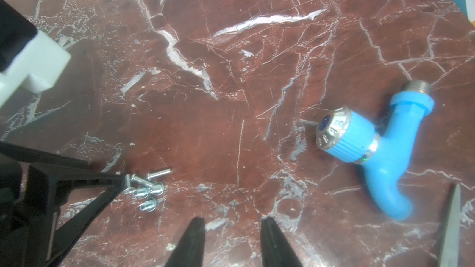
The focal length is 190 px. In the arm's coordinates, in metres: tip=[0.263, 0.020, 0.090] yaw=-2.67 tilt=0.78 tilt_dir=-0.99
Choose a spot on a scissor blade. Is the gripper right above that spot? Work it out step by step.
Scissor blade: at (449, 253)
Spot straight below the gripper: (241, 208)
Gap right in the image ≈ 0.164 m
Gap up in the image ≈ -0.026 m
Image right, in the arm's axes = (cos(yaw), sin(yaw)) = (cos(-2.67), sin(-2.67)) = (-0.891, -0.454)
Image up, in the arm's axes = (-sin(yaw), cos(yaw)) = (0.454, -0.891)
Move = gap right × image right + gap up × image up = 0.164 × (-0.891, -0.454) + (-0.026) × (0.454, -0.891) = (-0.158, -0.051) m
New position = tip + move = (0.263, 0.020) + (-0.158, -0.051) = (0.105, -0.031) m
Length of the move = √((-0.158)² + (-0.051)²) = 0.166 m
Lined up (within 0.02 m)? 0.166 ≥ 0.02, so no
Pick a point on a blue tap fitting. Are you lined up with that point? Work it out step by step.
Blue tap fitting: at (348, 137)
Spot straight below the gripper: (241, 208)
Gap right in the image ≈ 0.084 m
Gap up in the image ≈ 0.053 m
Image right, in the arm's axes = (cos(yaw), sin(yaw)) = (cos(-2.67), sin(-2.67)) = (-0.891, -0.454)
Image up, in the arm's axes = (-sin(yaw), cos(yaw)) = (0.454, -0.891)
Move = gap right × image right + gap up × image up = 0.084 × (-0.891, -0.454) + 0.053 × (0.454, -0.891) = (-0.051, -0.085) m
New position = tip + move = (0.263, 0.020) + (-0.051, -0.085) = (0.212, -0.065) m
Length of the move = √((-0.051)² + (-0.085)²) = 0.099 m
Lined up (within 0.02 m)? 0.099 ≥ 0.02, so no
